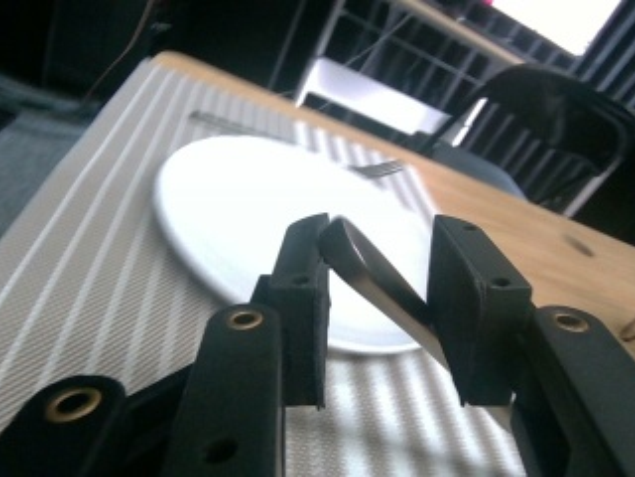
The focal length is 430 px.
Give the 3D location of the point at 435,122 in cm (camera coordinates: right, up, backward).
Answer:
(57.4, 56.4, -206.2)

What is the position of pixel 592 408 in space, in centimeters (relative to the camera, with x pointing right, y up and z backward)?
(3.4, -2.1, -5.1)

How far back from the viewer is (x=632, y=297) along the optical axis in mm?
480

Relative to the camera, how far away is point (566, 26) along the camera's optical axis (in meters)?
1.694

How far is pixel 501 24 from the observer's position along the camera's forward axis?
1.835 metres

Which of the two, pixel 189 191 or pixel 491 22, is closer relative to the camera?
pixel 189 191

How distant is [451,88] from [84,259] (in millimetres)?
2109

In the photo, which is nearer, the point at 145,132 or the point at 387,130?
the point at 145,132

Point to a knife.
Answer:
(372,273)

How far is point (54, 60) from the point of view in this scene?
143.4cm

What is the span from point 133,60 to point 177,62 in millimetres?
1142

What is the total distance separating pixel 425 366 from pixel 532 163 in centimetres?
228.0

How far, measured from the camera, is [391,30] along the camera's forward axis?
6.057ft

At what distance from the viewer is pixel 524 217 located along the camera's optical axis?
54.5 cm

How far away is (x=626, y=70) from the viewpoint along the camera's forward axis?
6.825 ft

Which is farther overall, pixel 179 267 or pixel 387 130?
pixel 387 130

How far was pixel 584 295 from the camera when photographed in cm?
42.4

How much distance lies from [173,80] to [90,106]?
1317mm
